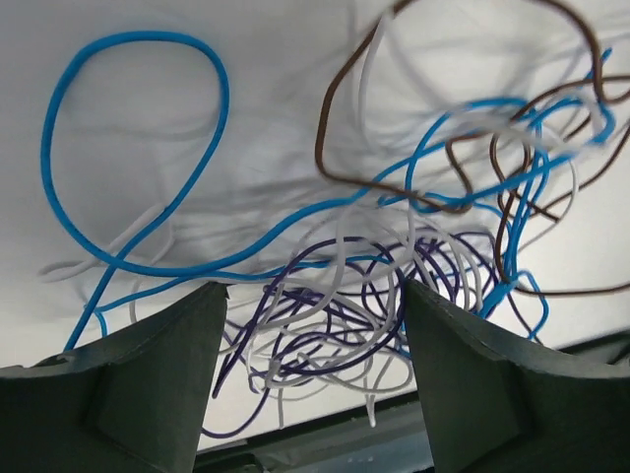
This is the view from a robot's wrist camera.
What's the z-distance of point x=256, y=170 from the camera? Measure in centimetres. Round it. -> 11cm
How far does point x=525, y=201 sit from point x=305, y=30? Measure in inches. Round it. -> 4in
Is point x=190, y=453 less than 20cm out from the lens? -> yes
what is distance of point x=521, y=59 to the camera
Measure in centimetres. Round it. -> 10cm
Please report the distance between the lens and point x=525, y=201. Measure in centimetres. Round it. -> 15cm
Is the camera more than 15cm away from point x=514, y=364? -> no
